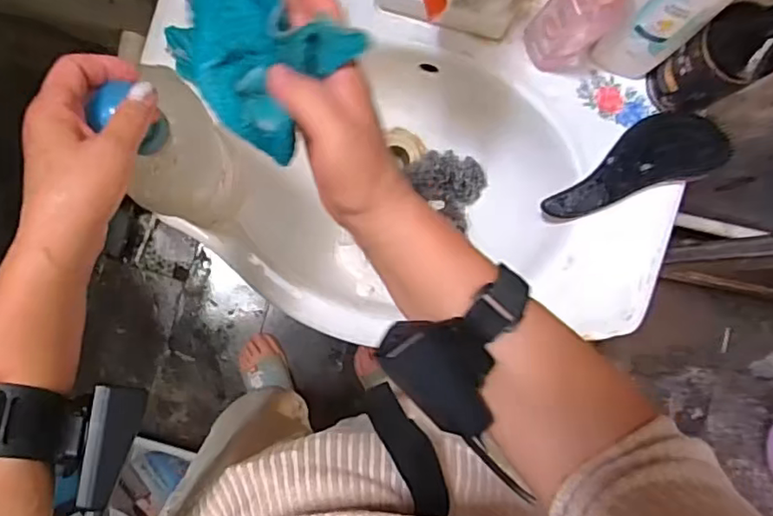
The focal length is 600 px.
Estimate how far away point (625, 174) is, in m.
0.597
